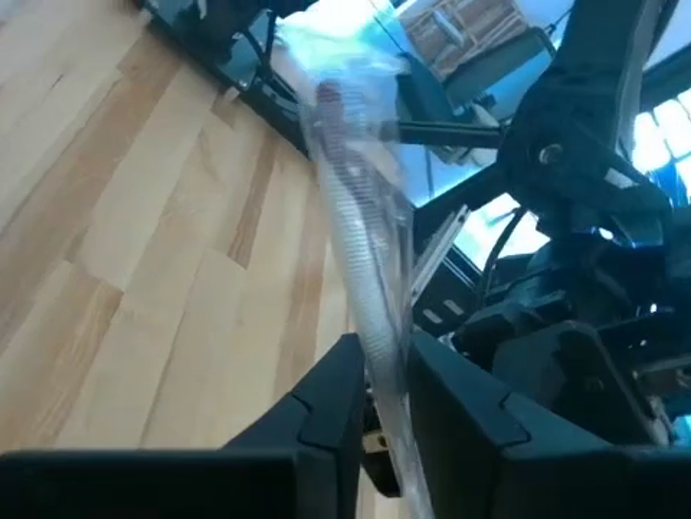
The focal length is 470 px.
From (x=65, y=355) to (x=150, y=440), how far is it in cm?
7.2

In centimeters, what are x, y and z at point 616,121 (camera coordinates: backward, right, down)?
(-22.1, 12.9, -6.6)

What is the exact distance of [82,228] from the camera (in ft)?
1.030

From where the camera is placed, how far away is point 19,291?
0.267 m

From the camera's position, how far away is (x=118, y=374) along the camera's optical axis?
0.947ft

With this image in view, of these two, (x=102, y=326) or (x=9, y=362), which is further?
(x=102, y=326)

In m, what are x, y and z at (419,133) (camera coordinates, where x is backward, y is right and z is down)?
(-0.559, 0.089, -0.151)

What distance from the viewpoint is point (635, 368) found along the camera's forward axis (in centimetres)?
14.7

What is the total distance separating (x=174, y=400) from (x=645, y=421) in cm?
27.0

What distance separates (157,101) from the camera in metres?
0.426

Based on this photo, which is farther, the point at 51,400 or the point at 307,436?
the point at 51,400

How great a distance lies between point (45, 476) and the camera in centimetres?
3.5

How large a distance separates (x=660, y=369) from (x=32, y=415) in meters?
0.286

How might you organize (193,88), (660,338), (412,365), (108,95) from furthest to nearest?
(193,88), (108,95), (660,338), (412,365)

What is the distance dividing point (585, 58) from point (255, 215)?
0.312 meters

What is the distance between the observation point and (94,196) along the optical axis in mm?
332

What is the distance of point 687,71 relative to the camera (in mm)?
479
